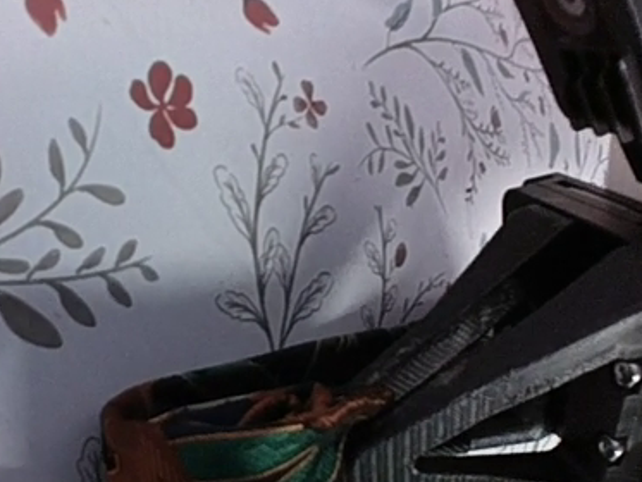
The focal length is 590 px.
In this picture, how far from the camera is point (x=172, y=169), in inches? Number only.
4.5

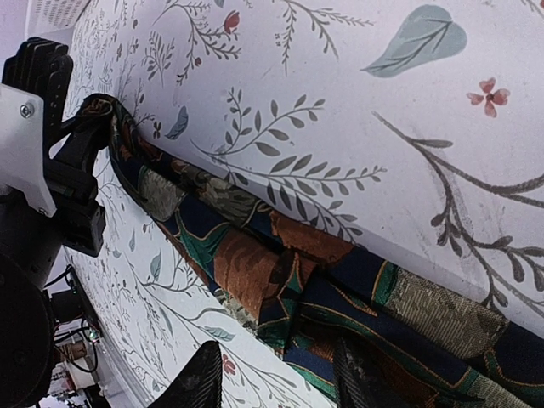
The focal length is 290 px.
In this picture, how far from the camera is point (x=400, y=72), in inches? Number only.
3.0

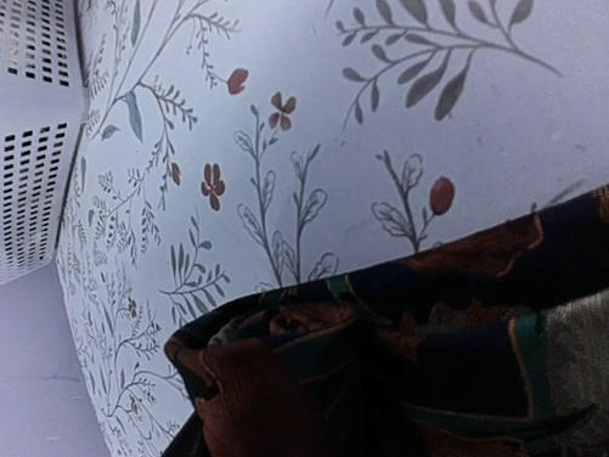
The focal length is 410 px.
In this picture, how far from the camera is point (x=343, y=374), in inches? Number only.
3.0

